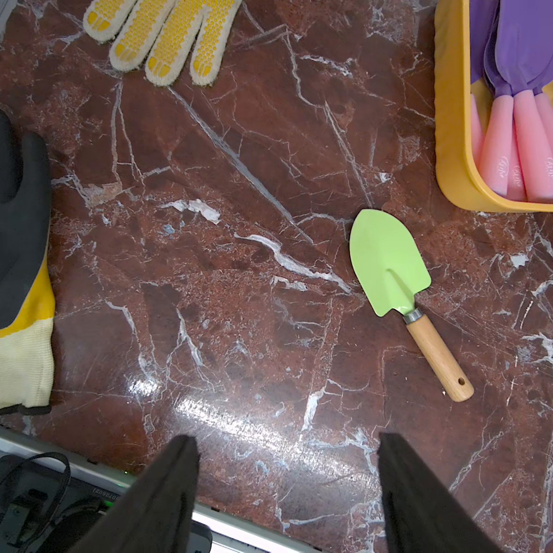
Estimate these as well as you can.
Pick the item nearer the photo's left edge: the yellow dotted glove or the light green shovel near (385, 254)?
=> the yellow dotted glove
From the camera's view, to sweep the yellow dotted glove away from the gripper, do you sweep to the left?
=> yes
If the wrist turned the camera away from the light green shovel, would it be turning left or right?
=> left
